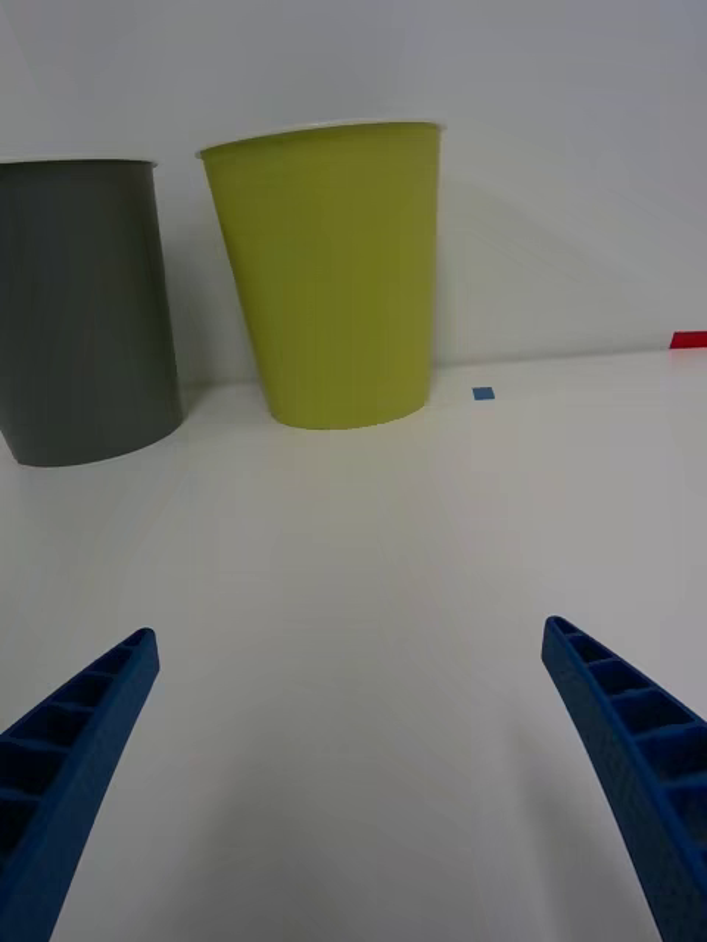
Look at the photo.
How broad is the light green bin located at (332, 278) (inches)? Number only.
6.6
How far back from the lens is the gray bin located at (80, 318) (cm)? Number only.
44.6
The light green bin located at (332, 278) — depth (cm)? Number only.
44.4
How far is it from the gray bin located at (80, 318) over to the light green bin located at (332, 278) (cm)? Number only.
19.8
